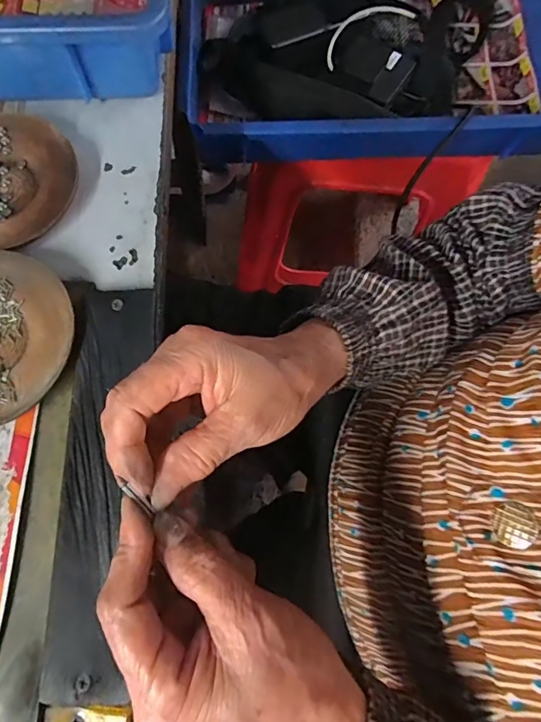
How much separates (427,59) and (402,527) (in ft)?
1.81

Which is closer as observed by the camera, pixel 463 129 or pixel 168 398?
pixel 168 398

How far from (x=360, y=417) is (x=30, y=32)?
0.37 metres

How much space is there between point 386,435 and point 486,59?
0.52 m

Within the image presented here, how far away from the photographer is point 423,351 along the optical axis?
0.32m

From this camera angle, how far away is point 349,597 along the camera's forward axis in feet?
1.23

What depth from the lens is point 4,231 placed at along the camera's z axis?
0.31 meters

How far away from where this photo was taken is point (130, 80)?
13.22 inches

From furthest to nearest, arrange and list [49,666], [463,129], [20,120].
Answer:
[463,129] > [20,120] > [49,666]

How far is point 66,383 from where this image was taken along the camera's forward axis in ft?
0.95

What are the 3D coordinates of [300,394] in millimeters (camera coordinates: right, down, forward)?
(13, 15, 237)

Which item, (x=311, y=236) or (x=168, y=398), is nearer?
(x=168, y=398)

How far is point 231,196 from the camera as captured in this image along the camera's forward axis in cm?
105.1

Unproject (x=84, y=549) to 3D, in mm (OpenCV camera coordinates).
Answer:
(-105, 103, 258)

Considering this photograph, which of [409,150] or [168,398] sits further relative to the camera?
[409,150]

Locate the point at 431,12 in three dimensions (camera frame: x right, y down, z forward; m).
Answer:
(0.205, -0.454, 0.598)

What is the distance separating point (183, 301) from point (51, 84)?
25.2cm

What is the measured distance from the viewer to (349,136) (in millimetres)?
482

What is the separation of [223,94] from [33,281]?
38.5cm

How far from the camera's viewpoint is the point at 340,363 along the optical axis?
0.873ft

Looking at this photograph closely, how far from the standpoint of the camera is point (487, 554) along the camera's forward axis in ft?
0.79

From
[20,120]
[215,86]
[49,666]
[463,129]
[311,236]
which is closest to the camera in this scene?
[49,666]

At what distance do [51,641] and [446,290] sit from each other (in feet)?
1.04
